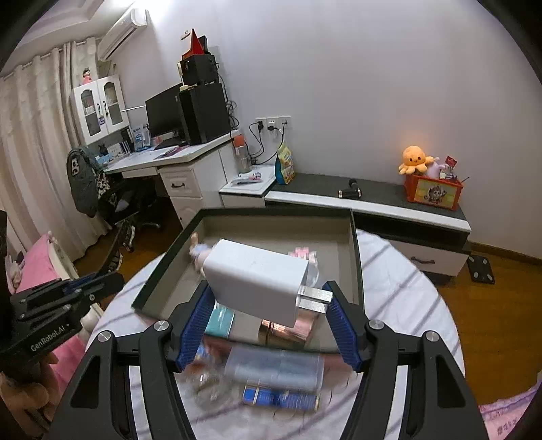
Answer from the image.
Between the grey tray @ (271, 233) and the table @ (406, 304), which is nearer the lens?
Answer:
The table.
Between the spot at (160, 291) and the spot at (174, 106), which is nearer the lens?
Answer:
The spot at (160, 291).
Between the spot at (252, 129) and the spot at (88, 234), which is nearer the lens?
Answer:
The spot at (252, 129).
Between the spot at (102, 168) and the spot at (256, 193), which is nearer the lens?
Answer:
The spot at (256, 193).
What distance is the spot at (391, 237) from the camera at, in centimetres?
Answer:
92.5 centimeters.
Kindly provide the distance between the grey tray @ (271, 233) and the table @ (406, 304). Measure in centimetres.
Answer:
25.6 centimeters.
